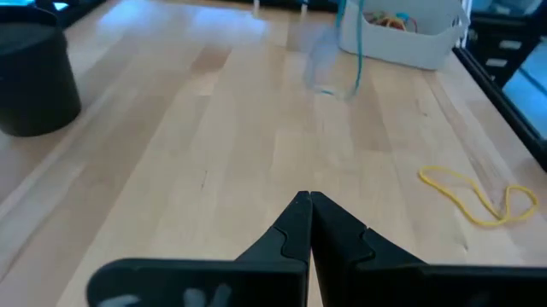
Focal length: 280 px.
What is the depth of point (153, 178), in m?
0.276
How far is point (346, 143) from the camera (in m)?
0.333
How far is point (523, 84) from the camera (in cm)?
221.2
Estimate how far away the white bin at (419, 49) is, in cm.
43.0
